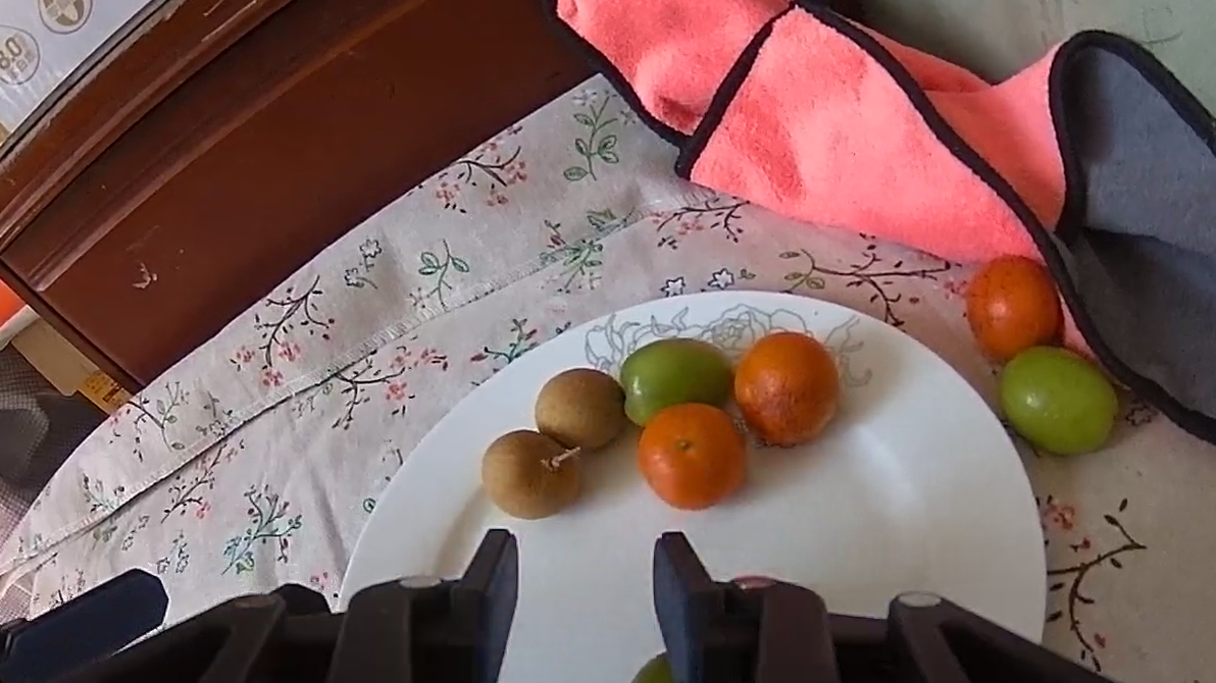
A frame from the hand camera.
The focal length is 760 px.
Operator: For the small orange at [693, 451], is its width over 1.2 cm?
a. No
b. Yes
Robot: b
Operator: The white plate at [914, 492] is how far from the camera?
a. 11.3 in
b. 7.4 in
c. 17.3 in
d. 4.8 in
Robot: b
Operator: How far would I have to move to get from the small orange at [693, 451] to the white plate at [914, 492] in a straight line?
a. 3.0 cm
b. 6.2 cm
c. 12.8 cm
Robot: b
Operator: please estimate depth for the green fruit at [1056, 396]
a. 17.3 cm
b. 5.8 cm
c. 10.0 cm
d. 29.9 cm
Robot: a
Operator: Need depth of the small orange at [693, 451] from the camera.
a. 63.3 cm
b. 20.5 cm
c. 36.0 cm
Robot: b
